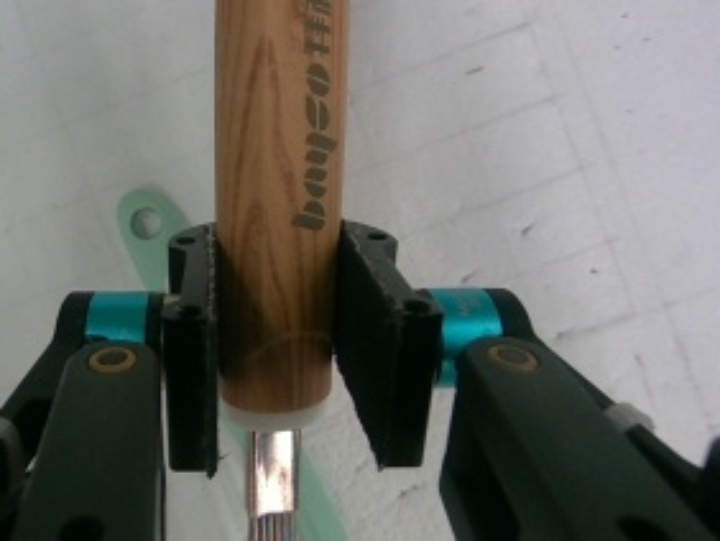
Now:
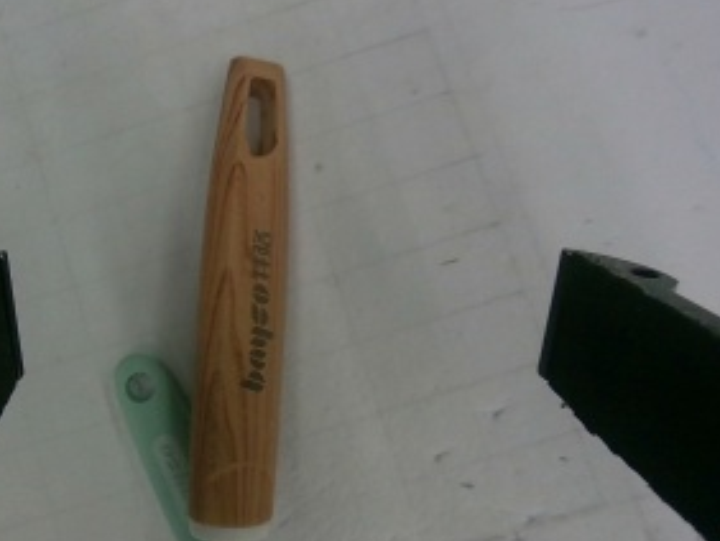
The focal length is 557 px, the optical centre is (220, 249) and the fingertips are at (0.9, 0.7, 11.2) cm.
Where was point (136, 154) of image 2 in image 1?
out of view
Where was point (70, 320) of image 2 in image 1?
[63, 162]
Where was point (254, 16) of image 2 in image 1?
out of view
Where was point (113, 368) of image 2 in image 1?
[115, 209]
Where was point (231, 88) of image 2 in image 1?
out of view
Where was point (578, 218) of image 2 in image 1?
[615, 13]
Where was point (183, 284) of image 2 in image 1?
[187, 113]
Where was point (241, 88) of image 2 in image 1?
out of view
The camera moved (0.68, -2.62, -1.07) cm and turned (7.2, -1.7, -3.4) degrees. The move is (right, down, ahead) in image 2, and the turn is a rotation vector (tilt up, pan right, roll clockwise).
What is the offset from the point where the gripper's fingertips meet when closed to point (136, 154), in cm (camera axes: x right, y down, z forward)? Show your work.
In image 1: out of view, so can't triangulate
Depth ≈ 15.7 cm
Right of the camera = (x - centre x) · depth / focal length = (136 - 220) · 15.7 / 557 = -2.4 cm
Down from the camera = (y - centre y) · depth / focal length = (154 - 249) · 15.7 / 557 = -2.7 cm
Offset = (right, down, depth) - fingertips = (-2.4, -2.7, 15.7) - (0.9, 0.7, 11.2) = (-3.3, -3.4, 4.5) cm
Between the fingers? no
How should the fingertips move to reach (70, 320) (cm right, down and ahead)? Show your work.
In image 1: (63, 162)
Lens distortion: small
Corrected for the turn = (63, 162) rotated by (-7.2, 1.7, 3.4) degrees = (86, 225)
Shift in y = 225 - 320 = -95 px
Pixels from centre = 225 - 249 = -24 px
Depth = (focal length · move down - pixels from centre · move ahead) / shift = (557 · (-2.62) - (-24) · (-1.07)) / (-95) = (-1459.34 - 25.68) / (-95) = -1485.02 / (-95) = 15.6 cm
Right of the camera = (x - centre x) · depth / focal length = (70 - 220) · 15.6 / 557 = -4.2 cm
Down from the camera = (y - centre y) · depth / focal length = (320 - 249) · 15.6 / 557 = 2.0 cm
Offset = (right, down, depth) - fingertips = (-4.2, 2.0, 15.6) - (0.9, 0.7, 11.2) = (-5.1, 1.3, 4.4) cm
Between the fingers? no
